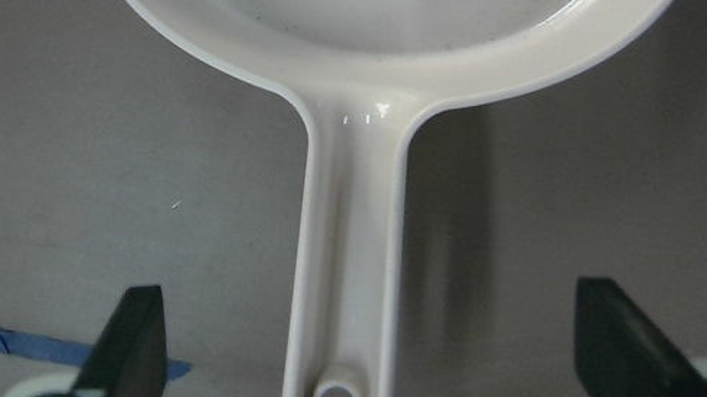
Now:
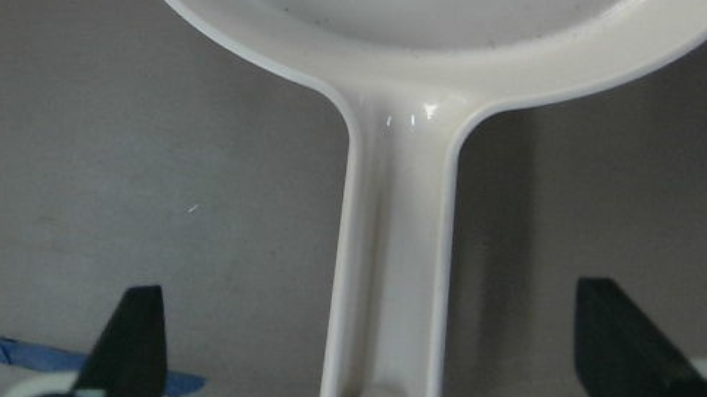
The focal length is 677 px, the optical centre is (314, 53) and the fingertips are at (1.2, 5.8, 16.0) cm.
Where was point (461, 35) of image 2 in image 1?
[421, 40]
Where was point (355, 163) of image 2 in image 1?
[314, 159]
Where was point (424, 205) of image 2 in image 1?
[377, 197]
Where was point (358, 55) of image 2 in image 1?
[323, 60]
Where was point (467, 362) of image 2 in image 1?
[435, 345]
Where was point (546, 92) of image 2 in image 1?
[491, 94]
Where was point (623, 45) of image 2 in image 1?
[564, 49]
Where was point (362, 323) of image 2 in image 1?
[327, 306]
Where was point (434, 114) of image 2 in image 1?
[386, 112]
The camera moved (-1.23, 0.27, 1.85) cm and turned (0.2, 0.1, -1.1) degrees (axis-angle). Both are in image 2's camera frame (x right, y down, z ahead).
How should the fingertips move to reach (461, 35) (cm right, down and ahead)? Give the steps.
Same point in image 1: (421, 40)
Lens distortion: small
Corrected for the turn = (421, 40) rotated by (-0.2, -0.1, 1.1) degrees = (420, 44)
Shift in x = 420 - 461 = -41 px
Pixels from centre = 420 - 314 = 106 px
Depth = (focal length · move right - pixels from centre · move ahead) / shift = (677 · (-1.23) - 106 · 1.85) / (-41) = (-832.71 - 196.1) / (-41) = -1028.81 / (-41) = 25.1 cm
Right of the camera = (x - centre x) · depth / focal length = (461 - 314) · 25.1 / 677 = 5.5 cm
Down from the camera = (y - centre y) · depth / focal length = (35 - 53) · 25.1 / 677 = -0.7 cm
From the fingertips = (right, down, depth) - fingertips = (5.5, -0.7, 25.1) - (1.2, 5.8, 16.0) = (4.3, -6.5, 9.1) cm
If I closed now, would that point be between the fingertips? no
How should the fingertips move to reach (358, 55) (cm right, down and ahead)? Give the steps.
Same point in image 1: (323, 60)
Lens distortion: small
Corrected for the turn = (323, 60) rotated by (-0.2, -0.1, 1.1) degrees = (322, 63)
Shift in x = 322 - 358 = -36 px
Pixels from centre = 322 - 314 = 8 px
Depth = (focal length · move right - pixels from centre · move ahead) / shift = (677 · (-1.23) - 8 · 1.85) / (-36) = (-832.71 - 14.8) / (-36) = -847.51 / (-36) = 23.5 cm
Right of the camera = (x - centre x) · depth / focal length = (358 - 314) · 23.5 / 677 = 1.5 cm
Down from the camera = (y - centre y) · depth / focal length = (55 - 53) · 23.5 / 677 = 0.1 cm
From the fingertips = (right, down, depth) - fingertips = (1.5, 0.1, 23.5) - (1.2, 5.8, 16.0) = (0.3, -5.7, 7.5) cm
If I closed now, would that point be between the fingertips? no
